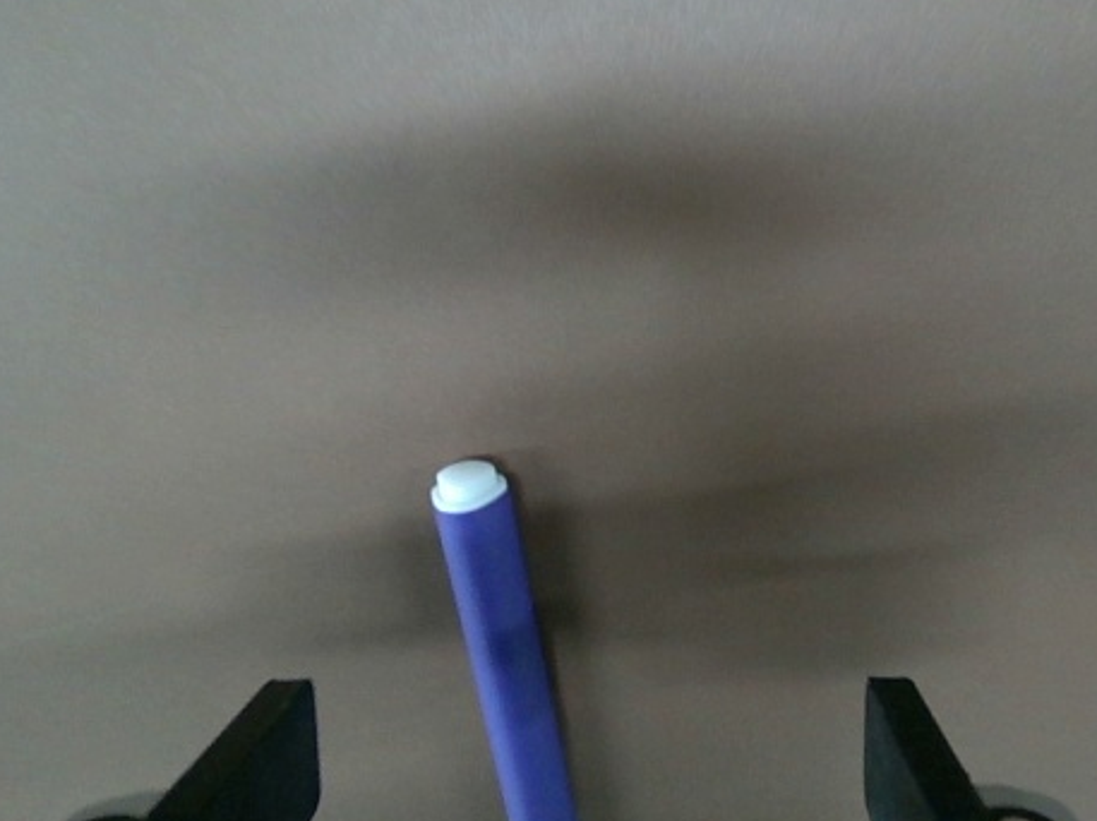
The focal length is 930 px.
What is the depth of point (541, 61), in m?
0.17
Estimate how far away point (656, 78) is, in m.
0.17
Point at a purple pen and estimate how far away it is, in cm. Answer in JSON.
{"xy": [507, 675], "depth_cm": 19.7}
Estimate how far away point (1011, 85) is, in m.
0.17
